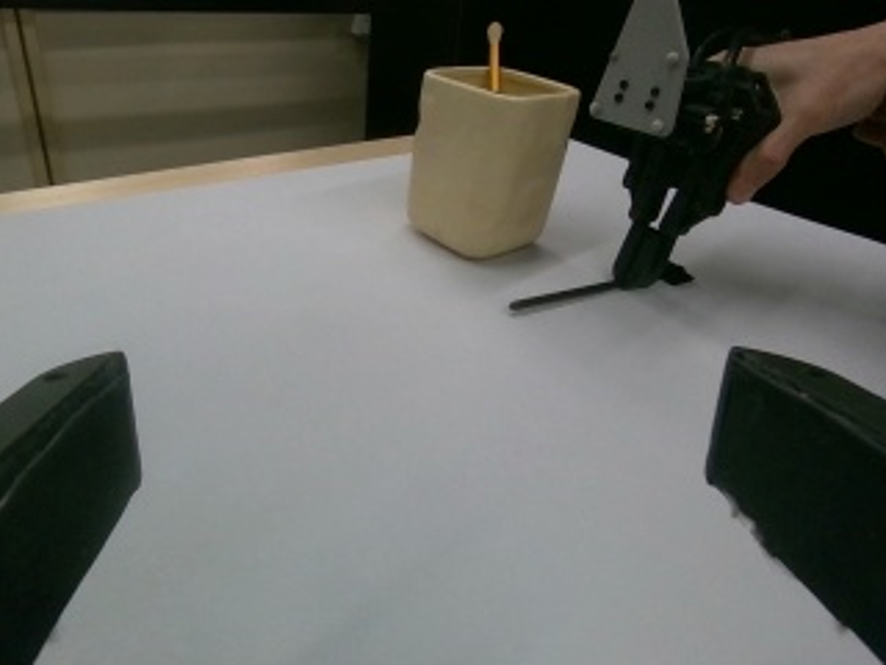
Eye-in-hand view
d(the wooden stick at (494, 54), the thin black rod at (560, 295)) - 18.0 centimetres
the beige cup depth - 37.4 centimetres
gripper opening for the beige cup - 9.6 centimetres
